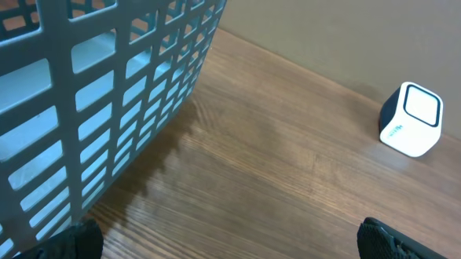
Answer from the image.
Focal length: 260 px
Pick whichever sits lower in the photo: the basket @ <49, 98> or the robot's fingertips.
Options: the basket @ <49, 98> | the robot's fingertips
the robot's fingertips
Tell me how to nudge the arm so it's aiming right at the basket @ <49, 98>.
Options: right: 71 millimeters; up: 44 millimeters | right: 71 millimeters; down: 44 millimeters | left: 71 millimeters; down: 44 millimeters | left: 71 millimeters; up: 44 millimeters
left: 71 millimeters; up: 44 millimeters
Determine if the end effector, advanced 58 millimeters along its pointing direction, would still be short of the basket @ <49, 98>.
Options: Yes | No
No
